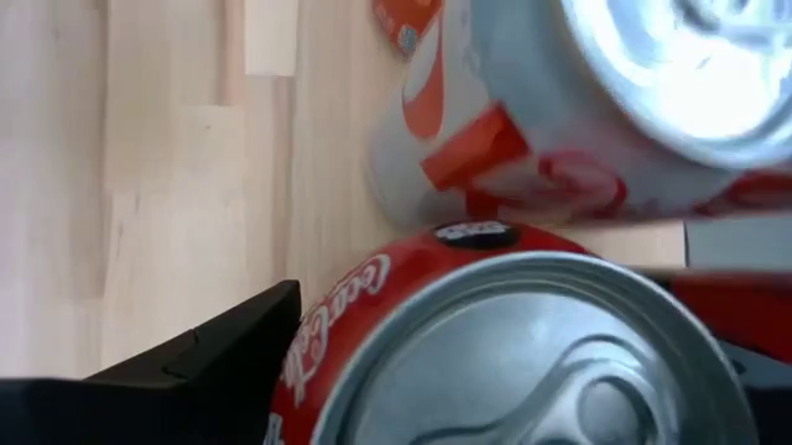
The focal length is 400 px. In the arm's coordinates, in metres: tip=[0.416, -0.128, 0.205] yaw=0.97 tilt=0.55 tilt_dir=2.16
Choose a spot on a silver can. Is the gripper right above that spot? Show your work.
Silver can: pixel (558, 136)
Spot straight below the gripper: (348, 287)
Error right in the image ≈ 0.004 m
Error up in the image ≈ 0.024 m
Image right, in the arm's axes = (cos(yaw), sin(yaw)) = (cos(0.97), sin(0.97)) = (0.565, 0.825)
Image up, in the arm's axes = (-sin(yaw), cos(yaw)) = (-0.825, 0.565)
Move = error right · image right + error up · image up = 0.004 · (0.565, 0.825) + 0.024 · (-0.825, 0.565) = (-0.018, 0.017) m
Target = tip + move = (0.416, -0.128) + (-0.018, 0.017) = (0.398, -0.111) m
Distance to move = √((-0.018)² + 0.017²) = 0.025 m
Lined up (within 0.02 m)? 0.025 ≥ 0.02, so no
